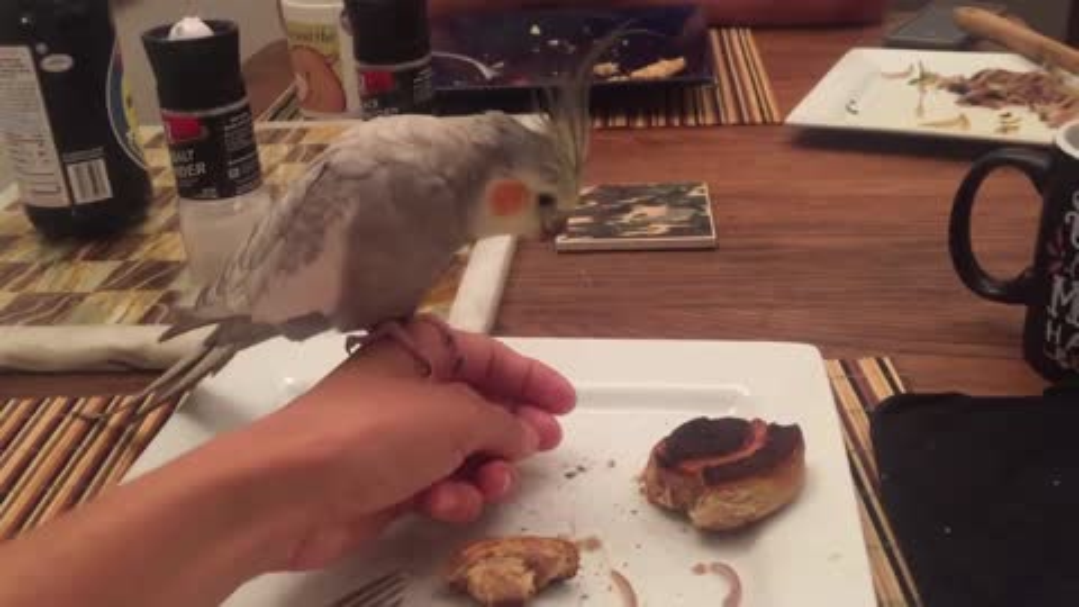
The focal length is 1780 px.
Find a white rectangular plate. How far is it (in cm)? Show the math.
Pixel: (904, 97)
Endpoints: (810, 93), (1053, 129)
Span in pixels = sqrt((1053 - 810)^2 + (129 - 93)^2) = 246 px
True span: about 18.0 cm
Depth = focal length * true span / span in pixels = 1780 * 18.0 / 246 = 130.2 cm
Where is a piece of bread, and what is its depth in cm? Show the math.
Pixel: (727, 470)
Endpoints: (644, 479), (803, 461)
Span in pixels = sqrt((803 - 644)^2 + (479 - 461)^2) = 160 px
True span: about 7.5 cm
Depth = focal length * true span / span in pixels = 1780 * 7.5 / 160 = 83.4 cm
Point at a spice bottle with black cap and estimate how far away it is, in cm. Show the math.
Pixel: (207, 138)
Endpoints: (192, 19), (219, 270)
Span in pixels = sqrt((219 - 192)^2 + (270 - 19)^2) = 252 px
True span: about 14.7 cm
Depth = focal length * true span / span in pixels = 1780 * 14.7 / 252 = 103.8 cm
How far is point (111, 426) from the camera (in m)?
0.927
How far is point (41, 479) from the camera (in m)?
0.889
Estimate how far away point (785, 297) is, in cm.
102.6
